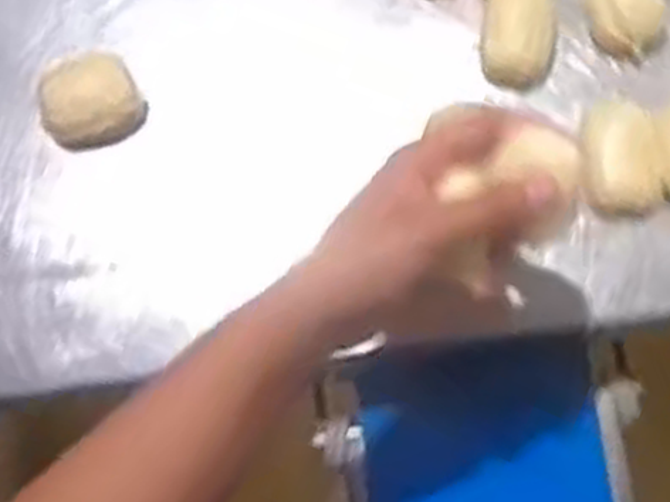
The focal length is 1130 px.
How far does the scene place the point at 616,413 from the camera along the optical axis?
0.72m

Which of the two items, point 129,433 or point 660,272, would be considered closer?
point 129,433

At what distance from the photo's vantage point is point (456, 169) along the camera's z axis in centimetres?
49.2

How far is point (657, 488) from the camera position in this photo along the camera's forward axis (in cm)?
145.4

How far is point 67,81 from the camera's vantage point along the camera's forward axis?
655 mm

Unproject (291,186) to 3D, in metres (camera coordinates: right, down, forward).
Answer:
(-0.026, -0.039, 0.687)

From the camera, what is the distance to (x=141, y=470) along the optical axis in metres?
0.45

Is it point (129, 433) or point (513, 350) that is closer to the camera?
point (129, 433)

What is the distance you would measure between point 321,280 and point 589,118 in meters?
0.25

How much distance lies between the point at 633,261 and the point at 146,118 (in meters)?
0.30

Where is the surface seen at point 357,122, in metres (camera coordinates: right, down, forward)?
(0.013, -0.078, 0.687)

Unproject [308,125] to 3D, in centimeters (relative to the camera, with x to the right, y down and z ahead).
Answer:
(-1.6, -7.6, 68.9)

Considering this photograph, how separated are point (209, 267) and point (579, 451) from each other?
0.26 m

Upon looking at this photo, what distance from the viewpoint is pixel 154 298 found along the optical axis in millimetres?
669

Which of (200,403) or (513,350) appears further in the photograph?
(513,350)

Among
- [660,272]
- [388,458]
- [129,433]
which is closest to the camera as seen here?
[129,433]

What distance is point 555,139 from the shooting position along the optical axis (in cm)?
47.6

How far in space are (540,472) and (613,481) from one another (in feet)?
0.15

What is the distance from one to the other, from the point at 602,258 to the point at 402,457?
0.19 m

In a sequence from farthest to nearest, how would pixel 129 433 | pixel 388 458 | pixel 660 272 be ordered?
pixel 388 458 > pixel 660 272 > pixel 129 433

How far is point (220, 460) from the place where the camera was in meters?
0.47

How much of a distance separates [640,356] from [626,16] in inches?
33.66

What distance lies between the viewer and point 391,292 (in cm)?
47.6
